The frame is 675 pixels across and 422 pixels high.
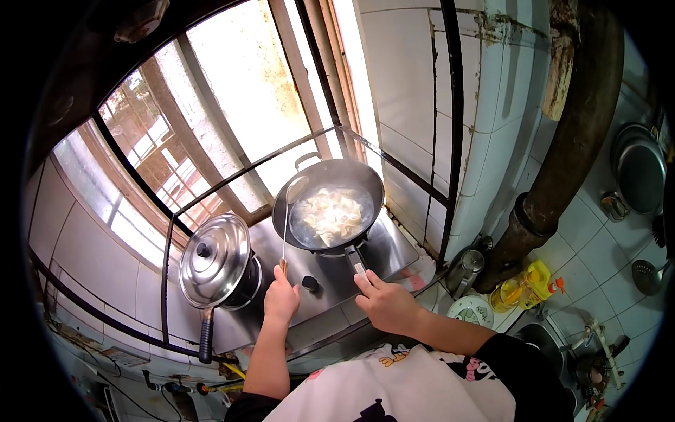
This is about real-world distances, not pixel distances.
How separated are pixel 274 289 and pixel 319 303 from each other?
13.59 inches

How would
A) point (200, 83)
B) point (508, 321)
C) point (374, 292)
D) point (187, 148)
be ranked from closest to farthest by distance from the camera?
point (374, 292) < point (200, 83) < point (187, 148) < point (508, 321)

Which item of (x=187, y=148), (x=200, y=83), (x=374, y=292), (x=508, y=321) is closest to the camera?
(x=374, y=292)

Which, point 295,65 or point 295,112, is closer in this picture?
point 295,65

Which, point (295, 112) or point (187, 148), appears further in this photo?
point (295, 112)

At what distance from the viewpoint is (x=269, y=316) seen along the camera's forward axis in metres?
0.383

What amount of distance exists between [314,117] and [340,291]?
620 millimetres

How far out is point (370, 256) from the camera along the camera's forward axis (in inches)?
25.71

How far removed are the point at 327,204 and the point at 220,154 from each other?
0.416 metres

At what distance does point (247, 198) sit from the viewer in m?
0.810

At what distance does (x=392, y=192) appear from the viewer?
75.8cm

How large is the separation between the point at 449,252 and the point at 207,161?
0.848 m

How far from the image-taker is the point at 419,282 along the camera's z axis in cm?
61.5

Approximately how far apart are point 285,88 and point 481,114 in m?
0.617

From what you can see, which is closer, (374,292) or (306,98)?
(374,292)

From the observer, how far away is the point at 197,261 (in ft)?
1.752

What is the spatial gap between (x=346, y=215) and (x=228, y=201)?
0.512 metres

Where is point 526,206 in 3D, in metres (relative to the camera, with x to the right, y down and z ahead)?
(0.391, -0.011, 0.373)

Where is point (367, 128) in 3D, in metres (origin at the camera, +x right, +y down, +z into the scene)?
(0.059, -0.335, 0.838)

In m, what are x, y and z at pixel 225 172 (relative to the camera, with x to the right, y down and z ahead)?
(-0.462, -0.140, 0.687)

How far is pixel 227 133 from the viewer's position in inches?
23.16

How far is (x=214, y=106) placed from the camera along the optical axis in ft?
1.631

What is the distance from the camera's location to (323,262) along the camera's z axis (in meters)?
0.701
